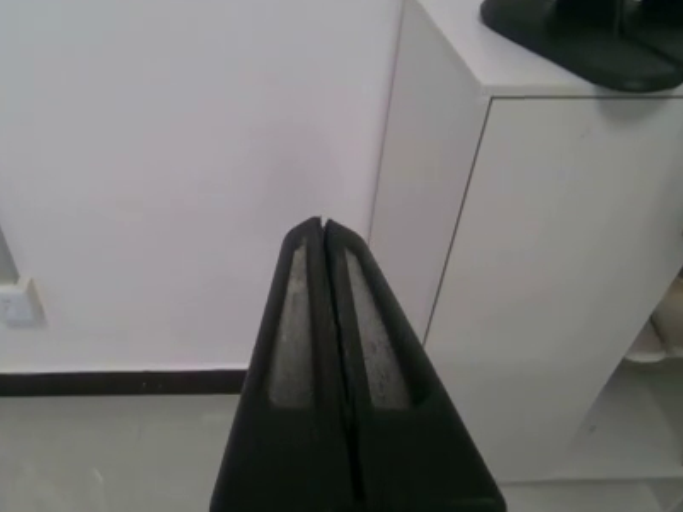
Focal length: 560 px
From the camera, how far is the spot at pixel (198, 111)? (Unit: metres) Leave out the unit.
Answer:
0.635
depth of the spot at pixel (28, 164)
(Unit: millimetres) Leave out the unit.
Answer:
637
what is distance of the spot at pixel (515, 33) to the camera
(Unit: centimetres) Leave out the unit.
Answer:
45.2
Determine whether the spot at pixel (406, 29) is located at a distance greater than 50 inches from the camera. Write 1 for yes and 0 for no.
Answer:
0
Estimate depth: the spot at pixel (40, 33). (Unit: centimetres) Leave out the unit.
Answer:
55.2
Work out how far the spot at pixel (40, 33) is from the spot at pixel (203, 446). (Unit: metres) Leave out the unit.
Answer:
0.654
